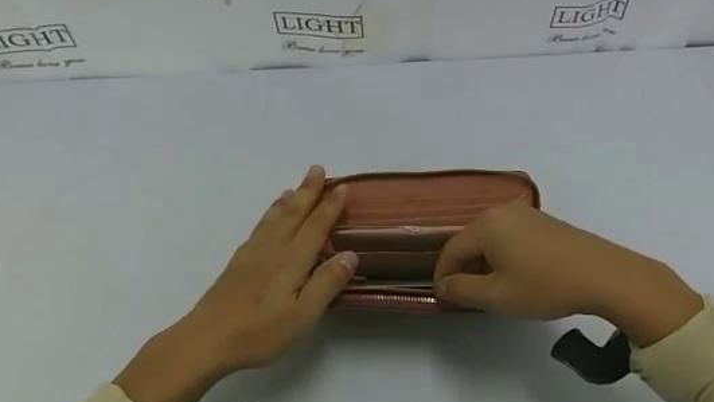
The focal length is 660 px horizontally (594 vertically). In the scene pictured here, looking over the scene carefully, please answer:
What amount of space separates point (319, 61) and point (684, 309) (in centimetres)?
50.0

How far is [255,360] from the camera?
16.40 inches

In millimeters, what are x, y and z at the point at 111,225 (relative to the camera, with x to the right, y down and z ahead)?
(-221, 24, 622)

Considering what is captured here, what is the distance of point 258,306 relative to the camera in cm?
42.4

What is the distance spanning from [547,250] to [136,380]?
0.25 metres

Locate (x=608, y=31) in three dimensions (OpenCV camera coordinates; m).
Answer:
(0.281, -0.210, 0.704)

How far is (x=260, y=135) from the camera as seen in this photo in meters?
0.68

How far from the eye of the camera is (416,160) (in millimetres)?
630

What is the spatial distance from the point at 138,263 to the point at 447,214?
0.900 feet

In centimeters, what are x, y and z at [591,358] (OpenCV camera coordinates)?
(14.6, 10.8, 40.1)

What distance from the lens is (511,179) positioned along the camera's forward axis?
527 millimetres

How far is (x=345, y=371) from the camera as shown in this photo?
512 millimetres

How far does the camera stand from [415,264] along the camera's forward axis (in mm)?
497

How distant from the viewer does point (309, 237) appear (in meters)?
0.47

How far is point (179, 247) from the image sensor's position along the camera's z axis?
0.59m

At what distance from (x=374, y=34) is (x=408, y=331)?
0.35 m
